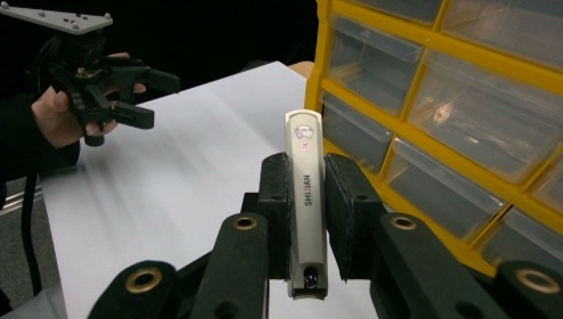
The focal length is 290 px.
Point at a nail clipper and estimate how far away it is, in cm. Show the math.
Location: (306, 205)
Edges: (304, 109), (308, 296)
Size in pixels = sqrt((308 - 304)^2 + (296 - 109)^2) = 187 px
Physical size ≈ 6.8 cm
Distance = focal length * physical size / size in pixels = 290 * 6.8 / 187 = 10.5 cm
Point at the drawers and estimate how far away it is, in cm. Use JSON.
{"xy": [464, 113], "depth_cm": 25.5}
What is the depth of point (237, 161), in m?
0.43
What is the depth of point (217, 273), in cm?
5.4
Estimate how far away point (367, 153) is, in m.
0.38
